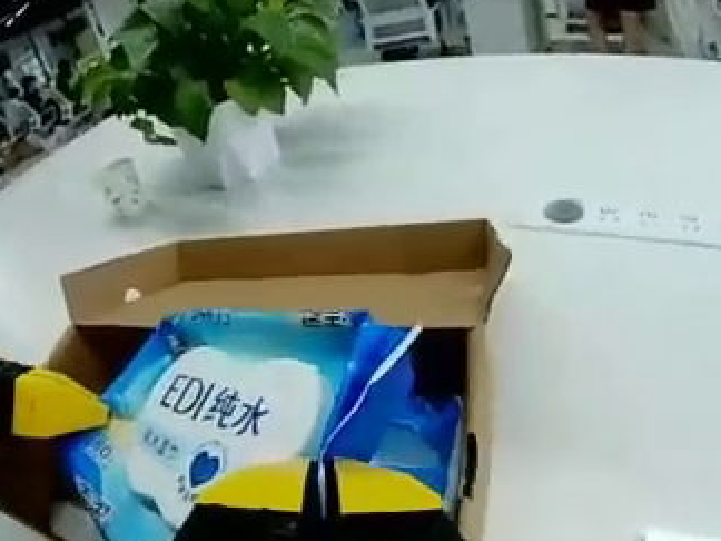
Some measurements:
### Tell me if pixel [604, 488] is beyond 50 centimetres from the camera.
No

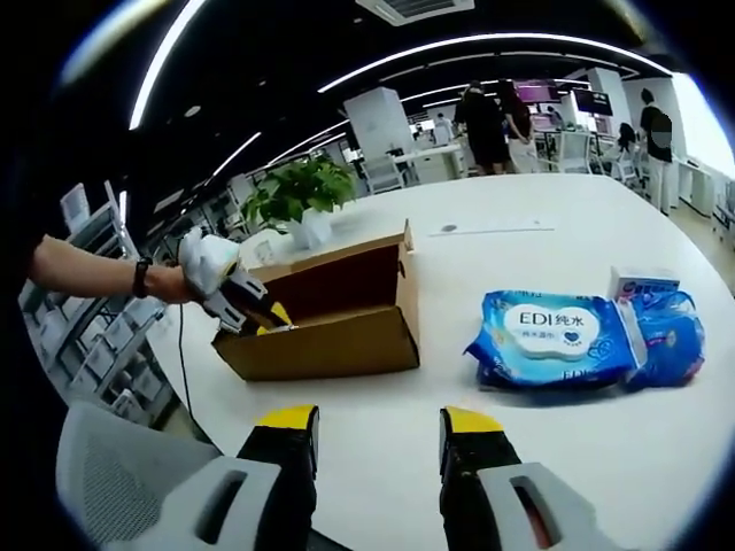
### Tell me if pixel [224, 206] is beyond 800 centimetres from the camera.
No

